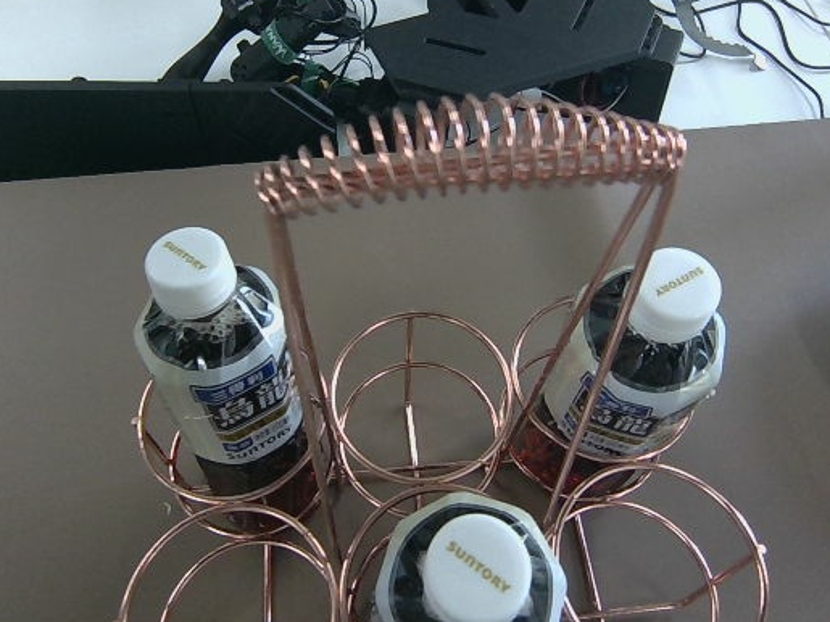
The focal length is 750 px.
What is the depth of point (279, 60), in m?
0.693
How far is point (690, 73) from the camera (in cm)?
79.4
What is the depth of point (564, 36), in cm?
62.8
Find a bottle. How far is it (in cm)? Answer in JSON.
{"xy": [473, 579], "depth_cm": 21.9}
